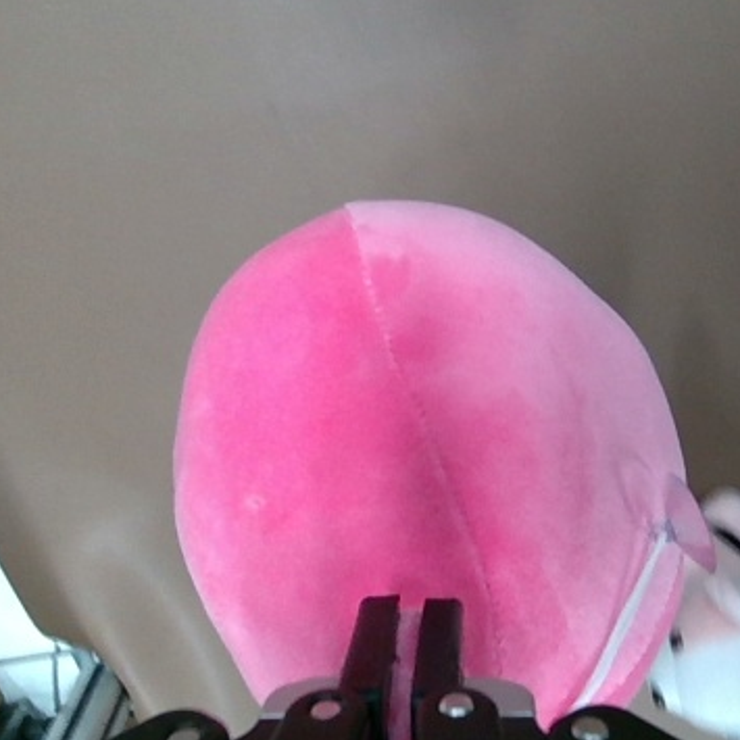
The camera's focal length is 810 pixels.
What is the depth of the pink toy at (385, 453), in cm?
19.5
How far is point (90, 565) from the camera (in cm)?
64.2
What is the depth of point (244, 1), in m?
0.48
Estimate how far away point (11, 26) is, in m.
0.48
